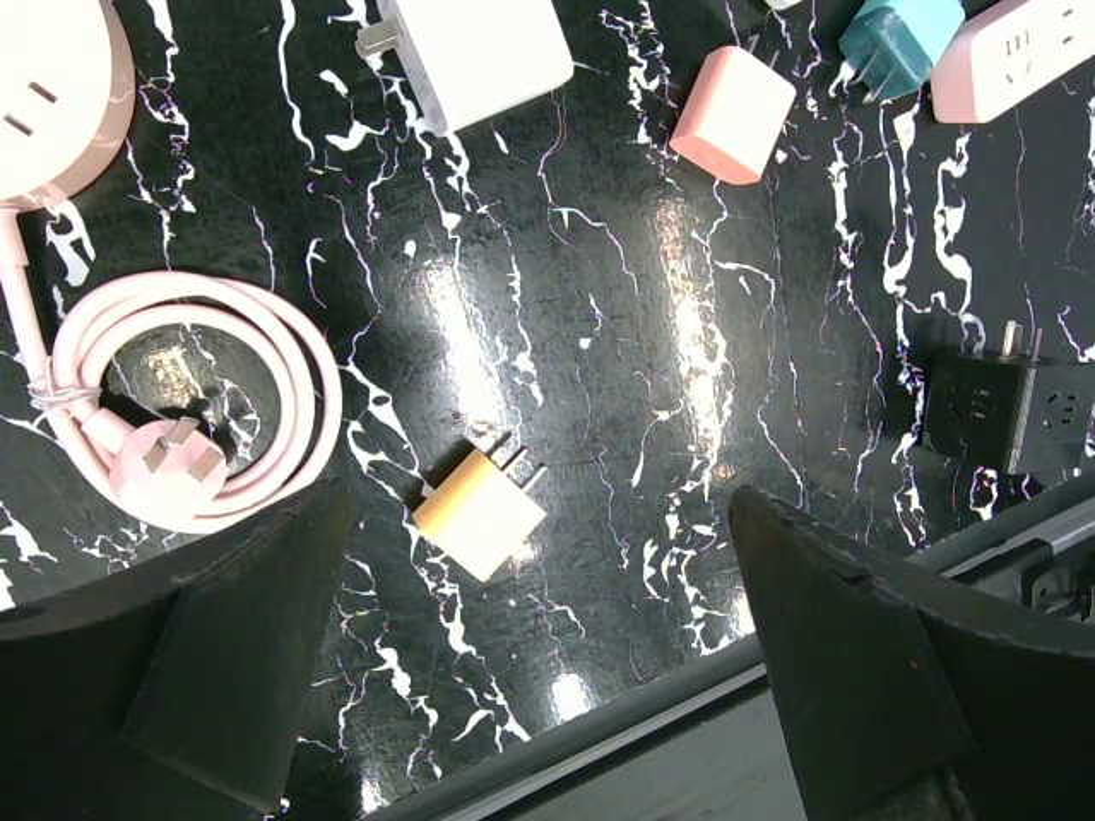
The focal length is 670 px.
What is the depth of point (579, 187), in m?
0.30
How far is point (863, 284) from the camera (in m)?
0.36
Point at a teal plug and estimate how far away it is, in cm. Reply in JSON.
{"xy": [895, 41], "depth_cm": 30.6}
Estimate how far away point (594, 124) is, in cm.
29.4
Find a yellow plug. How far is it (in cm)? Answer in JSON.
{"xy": [481, 513], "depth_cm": 28.7}
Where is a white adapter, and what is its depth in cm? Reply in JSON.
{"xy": [476, 59], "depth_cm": 24.2}
